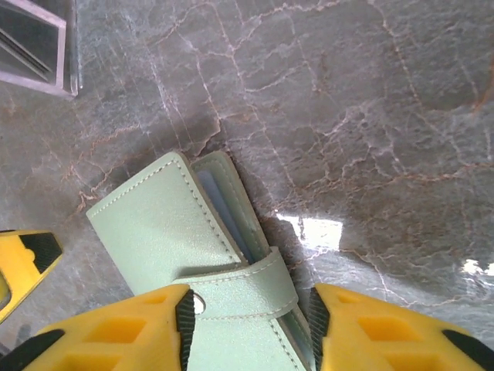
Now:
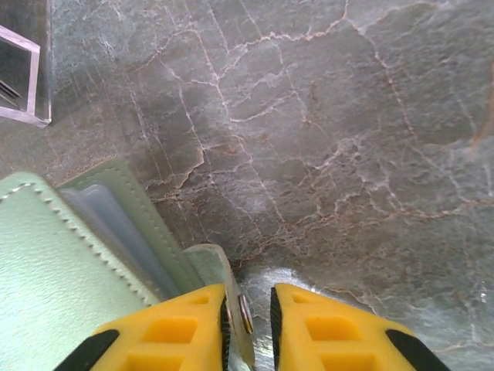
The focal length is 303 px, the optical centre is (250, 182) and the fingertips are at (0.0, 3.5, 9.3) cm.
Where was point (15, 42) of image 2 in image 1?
[42, 17]
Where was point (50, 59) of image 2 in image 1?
[75, 34]
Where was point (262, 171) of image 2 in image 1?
[275, 139]
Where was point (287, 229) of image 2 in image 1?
[297, 193]
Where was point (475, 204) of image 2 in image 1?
[474, 167]
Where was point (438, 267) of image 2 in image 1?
[437, 228]
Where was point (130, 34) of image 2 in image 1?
[149, 8]
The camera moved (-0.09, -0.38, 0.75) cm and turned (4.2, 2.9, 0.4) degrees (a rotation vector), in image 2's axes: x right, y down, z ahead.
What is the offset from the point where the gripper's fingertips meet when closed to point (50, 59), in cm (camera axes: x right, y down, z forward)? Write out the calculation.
Same point in image 1: (75, 34)
Lens distortion: small
With the camera's turn undone = (75, 34) rotated by (-4.2, -2.9, -0.4) degrees = (59, 58)
Shift in x = 59 - 50 = 9 px, too small to triangulate
Depth: about 12.2 cm
Right of the camera: about -8.2 cm
Down from the camera: about -5.1 cm
From the fingertips = (right, down, depth) - fingertips = (-8.2, -5.1, 12.2) - (0.0, 3.5, 9.3) = (-8.2, -8.6, 2.9) cm
Would the fingertips close on that exact spot? no
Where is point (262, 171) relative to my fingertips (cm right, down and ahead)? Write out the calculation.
Same point in image 1: (275, 139)
Lens distortion: small
With the camera's turn undone = (275, 139) rotated by (-4.2, -2.9, -0.4) degrees = (259, 161)
Shift in y = 161 - 171 = -10 px
Pixels from centre = 161 - 182 = -21 px
Depth = (focal length * move down - pixels from centre * move ahead) / shift = (303 * (-0.38) - (-21) * 0.75) / (-10) = (-115.14 - (-15.75)) / (-10) = -99.39 / (-10) = 9.9 cm
Right of the camera = (x - centre x) * depth / focal length = (262 - 250) * 9.9 / 303 = 0.4 cm
Down from the camera = (y - centre y) * depth / focal length = (171 - 182) * 9.9 / 303 = -0.4 cm
From the fingertips = (right, down, depth) - fingertips = (0.4, -0.4, 9.9) - (0.0, 3.5, 9.3) = (0.4, -3.9, 0.6) cm
Would the fingertips close on that exact spot? no
